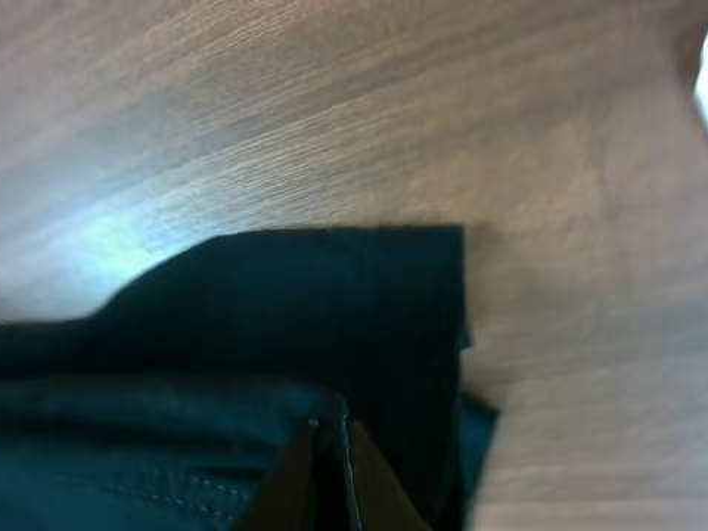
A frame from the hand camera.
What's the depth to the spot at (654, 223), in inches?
9.3 inches
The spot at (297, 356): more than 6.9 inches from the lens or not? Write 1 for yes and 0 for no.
1
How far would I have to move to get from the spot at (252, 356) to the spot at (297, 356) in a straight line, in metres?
0.029 metres
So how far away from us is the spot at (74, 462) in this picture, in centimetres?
31.6 centimetres
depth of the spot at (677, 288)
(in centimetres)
23.6 centimetres
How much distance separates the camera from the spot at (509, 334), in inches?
10.1 inches
